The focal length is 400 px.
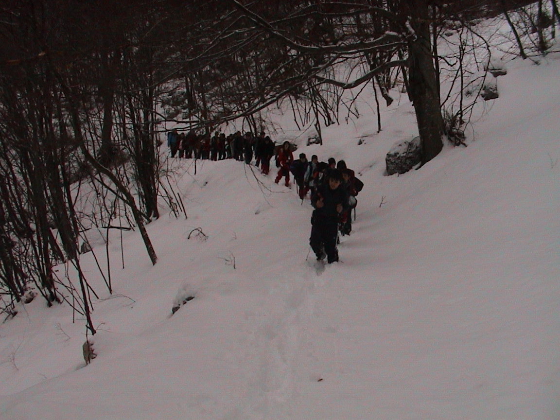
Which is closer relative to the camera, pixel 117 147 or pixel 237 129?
pixel 117 147

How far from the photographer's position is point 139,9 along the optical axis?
6.42 metres

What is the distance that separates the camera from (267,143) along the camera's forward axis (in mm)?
15539

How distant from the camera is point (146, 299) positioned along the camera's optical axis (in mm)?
8586

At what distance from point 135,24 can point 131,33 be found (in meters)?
0.38

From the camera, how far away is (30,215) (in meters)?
11.4

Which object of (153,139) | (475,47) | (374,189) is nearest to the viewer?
(475,47)

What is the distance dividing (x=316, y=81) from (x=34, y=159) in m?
6.75

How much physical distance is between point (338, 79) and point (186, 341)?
26933 mm

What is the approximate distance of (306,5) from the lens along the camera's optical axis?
7652mm

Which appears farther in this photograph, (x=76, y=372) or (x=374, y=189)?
(x=374, y=189)

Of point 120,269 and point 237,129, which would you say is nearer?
point 120,269

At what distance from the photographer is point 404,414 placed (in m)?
2.54

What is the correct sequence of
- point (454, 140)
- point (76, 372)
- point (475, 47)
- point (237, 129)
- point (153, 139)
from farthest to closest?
point (237, 129) → point (153, 139) → point (454, 140) → point (475, 47) → point (76, 372)

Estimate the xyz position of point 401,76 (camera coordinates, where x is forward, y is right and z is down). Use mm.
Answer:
(29531, 9092, -9999)

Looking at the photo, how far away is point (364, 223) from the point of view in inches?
384

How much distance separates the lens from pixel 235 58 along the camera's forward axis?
8484 mm

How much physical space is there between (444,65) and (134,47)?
20696mm

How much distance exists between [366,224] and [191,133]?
15.3ft

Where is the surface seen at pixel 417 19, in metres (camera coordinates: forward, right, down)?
(6.91, 2.40, -3.33)

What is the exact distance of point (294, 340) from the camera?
4.11 m

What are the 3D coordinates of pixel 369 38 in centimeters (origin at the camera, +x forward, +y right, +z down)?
(871, 196, -378)

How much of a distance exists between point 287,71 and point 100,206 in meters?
7.84
